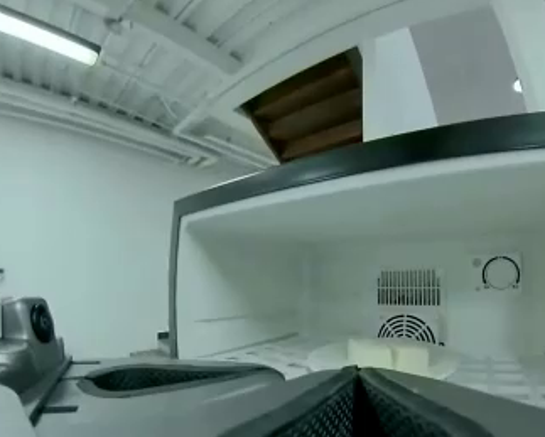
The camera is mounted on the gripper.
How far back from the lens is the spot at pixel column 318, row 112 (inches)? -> 110.4 inches.
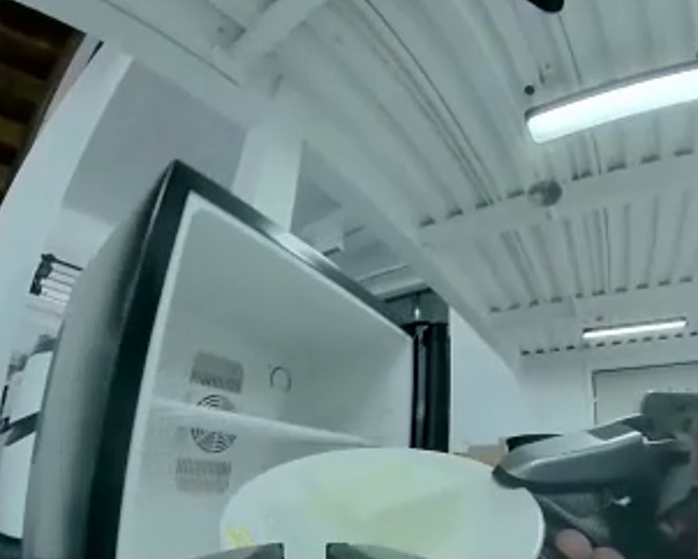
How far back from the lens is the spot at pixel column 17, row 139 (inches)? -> 69.6 inches.
